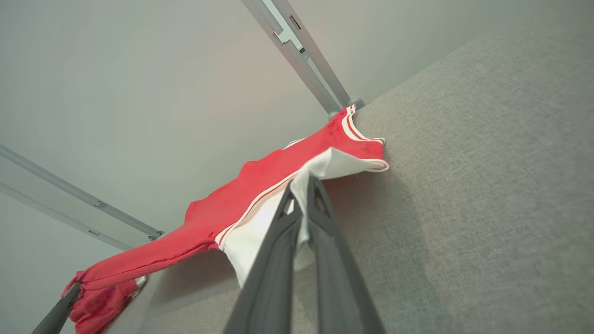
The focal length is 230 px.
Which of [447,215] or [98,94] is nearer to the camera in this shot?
[447,215]

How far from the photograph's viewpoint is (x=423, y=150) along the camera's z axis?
215mm

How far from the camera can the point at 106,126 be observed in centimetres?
71.3

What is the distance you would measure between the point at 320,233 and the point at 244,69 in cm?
61.6

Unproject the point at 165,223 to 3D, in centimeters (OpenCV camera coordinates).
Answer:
(-59.1, 26.1, 102.2)

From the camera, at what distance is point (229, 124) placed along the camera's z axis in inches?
27.82

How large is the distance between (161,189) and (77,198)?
1.137 ft

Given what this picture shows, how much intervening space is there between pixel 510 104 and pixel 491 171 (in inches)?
2.92

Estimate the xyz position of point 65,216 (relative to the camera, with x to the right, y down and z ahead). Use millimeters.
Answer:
(-863, 187, 816)

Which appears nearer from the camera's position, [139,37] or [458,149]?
[458,149]

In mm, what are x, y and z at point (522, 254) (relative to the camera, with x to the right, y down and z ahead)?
(129, 51, 125)

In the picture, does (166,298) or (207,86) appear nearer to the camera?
(166,298)

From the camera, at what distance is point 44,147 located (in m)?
0.763

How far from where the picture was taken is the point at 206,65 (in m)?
0.597

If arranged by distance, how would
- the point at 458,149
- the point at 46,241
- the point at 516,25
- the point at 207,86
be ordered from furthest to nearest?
the point at 46,241 > the point at 207,86 > the point at 516,25 > the point at 458,149

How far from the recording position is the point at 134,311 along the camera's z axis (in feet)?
1.259

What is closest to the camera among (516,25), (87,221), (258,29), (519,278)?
(519,278)

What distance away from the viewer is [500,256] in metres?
0.131

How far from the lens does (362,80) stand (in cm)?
61.6

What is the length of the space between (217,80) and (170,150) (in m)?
0.320

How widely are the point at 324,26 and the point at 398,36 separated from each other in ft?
0.596

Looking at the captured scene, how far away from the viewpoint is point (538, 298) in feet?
0.362

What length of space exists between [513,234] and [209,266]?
32.3 centimetres
